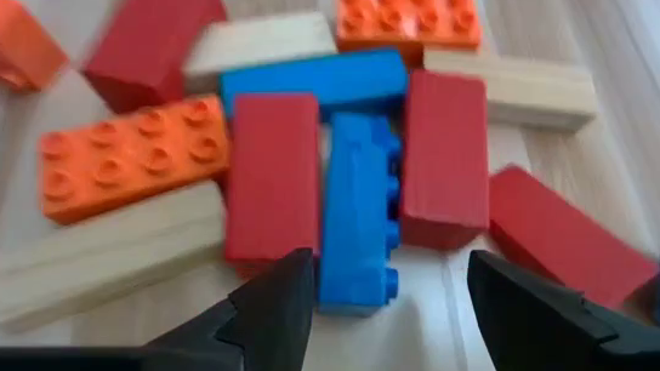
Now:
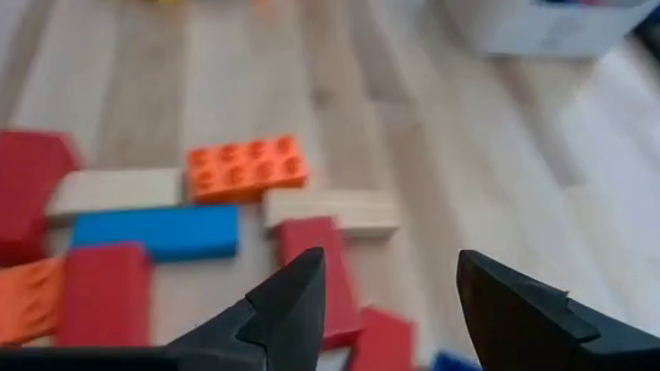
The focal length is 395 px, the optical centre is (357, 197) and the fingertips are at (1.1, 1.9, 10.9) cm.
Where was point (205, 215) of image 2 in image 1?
[364, 64]
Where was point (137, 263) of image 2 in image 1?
[311, 115]
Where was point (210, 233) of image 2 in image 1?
[371, 83]
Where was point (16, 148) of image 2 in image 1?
out of view
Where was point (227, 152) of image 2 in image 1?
out of view
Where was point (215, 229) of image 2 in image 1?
[376, 80]
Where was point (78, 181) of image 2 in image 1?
[219, 32]
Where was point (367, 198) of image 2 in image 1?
[554, 72]
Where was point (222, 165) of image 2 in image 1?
[374, 8]
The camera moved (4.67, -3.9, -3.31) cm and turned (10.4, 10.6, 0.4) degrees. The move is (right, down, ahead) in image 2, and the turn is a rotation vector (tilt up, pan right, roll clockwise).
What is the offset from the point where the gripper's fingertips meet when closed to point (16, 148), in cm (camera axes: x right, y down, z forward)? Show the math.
Match in image 1: out of view, so can't triangulate
Depth by eye: about 18.5 cm
Right of the camera: about -16.2 cm
Down from the camera: about -2.4 cm
Offset = (right, down, depth) - fingertips = (-16.2, -2.4, 18.5) - (1.1, 1.9, 10.9) = (-17.3, -4.3, 7.6) cm
If I closed now, would that point be between the fingertips? no
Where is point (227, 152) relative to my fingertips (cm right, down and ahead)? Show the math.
Match in image 1: out of view, so can't triangulate
Depth by eye: about 21.8 cm
Right of the camera = (x - centre x) * depth / focal length = (227 - 357) * 21.8 / 395 = -7.2 cm
Down from the camera = (y - centre y) * depth / focal length = (152 - 197) * 21.8 / 395 = -2.5 cm
Offset = (right, down, depth) - fingertips = (-7.2, -2.5, 21.8) - (1.1, 1.9, 10.9) = (-8.3, -4.4, 10.9) cm
If I closed now, would that point be between the fingertips? no
